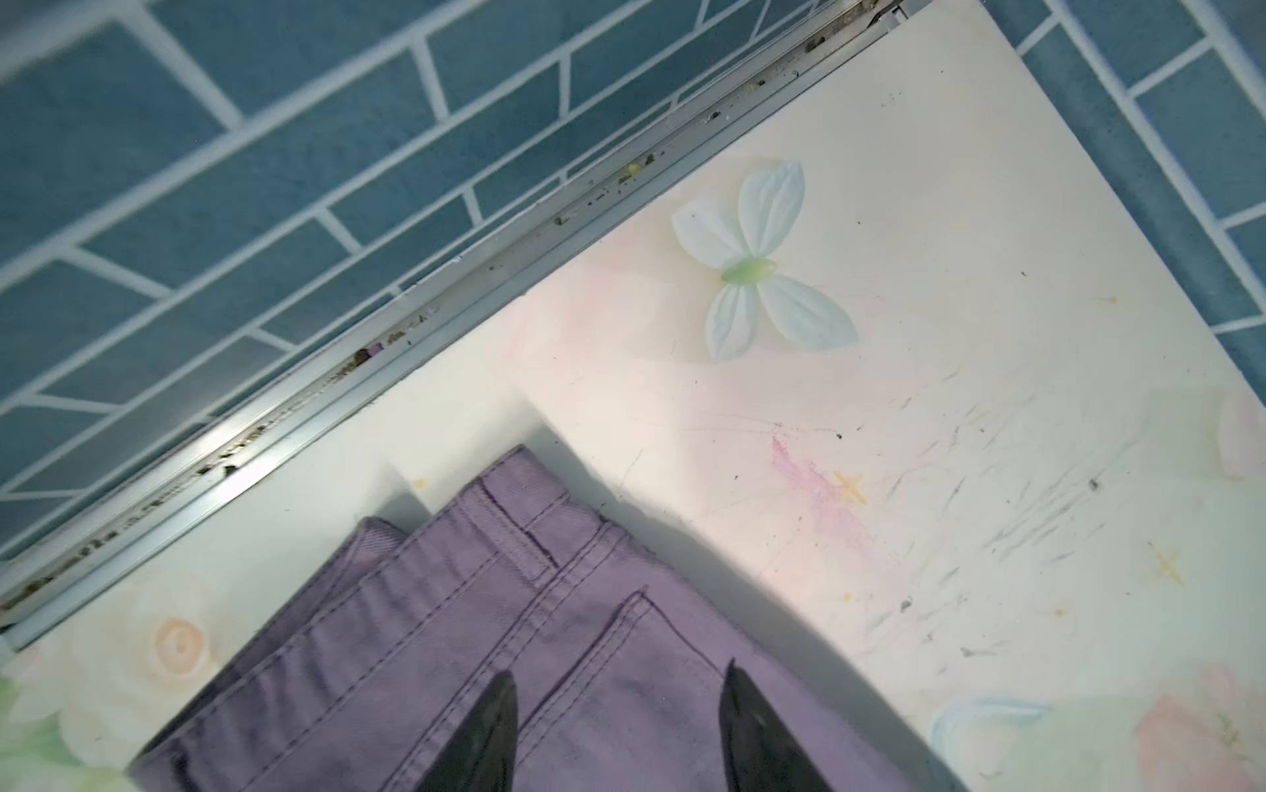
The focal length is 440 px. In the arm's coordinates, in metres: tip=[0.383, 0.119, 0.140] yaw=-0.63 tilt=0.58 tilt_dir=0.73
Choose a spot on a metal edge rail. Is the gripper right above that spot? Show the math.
Metal edge rail: at (490, 276)
Spot straight below the gripper: (588, 546)
Offset right in the image ~ -0.053 m
Offset up in the image ~ 0.132 m
Image right, in the arm's axes = (cos(yaw), sin(yaw)) = (cos(-0.63), sin(-0.63)) = (0.808, -0.589)
Image up, in the arm's axes = (-sin(yaw), cos(yaw)) = (0.589, 0.808)
Move = offset right * image right + offset up * image up = -0.053 * (0.808, -0.589) + 0.132 * (0.589, 0.808) = (0.035, 0.138) m
New position = tip + move = (0.383, 0.119) + (0.035, 0.138) = (0.418, 0.257) m
Length of the move = sqrt(0.035**2 + 0.138**2) = 0.142 m
Lined up (within 0.02 m)? 0.142 >= 0.02, so no
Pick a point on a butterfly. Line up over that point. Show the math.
Butterfly: at (732, 245)
Spot straight below the gripper: (588, 546)
Offset right in the image ~ 0.080 m
Offset up in the image ~ 0.153 m
Image right, in the arm's axes = (cos(yaw), sin(yaw)) = (cos(-0.63), sin(-0.63)) = (0.808, -0.589)
Image up, in the arm's axes = (-sin(yaw), cos(yaw)) = (0.589, 0.808)
Move = offset right * image right + offset up * image up = 0.080 * (0.808, -0.589) + 0.153 * (0.589, 0.808) = (0.155, 0.077) m
New position = tip + move = (0.383, 0.119) + (0.155, 0.077) = (0.538, 0.196) m
Length of the move = sqrt(0.155**2 + 0.077**2) = 0.173 m
Already lined up (within 0.02 m)? 0.173 >= 0.02, so no
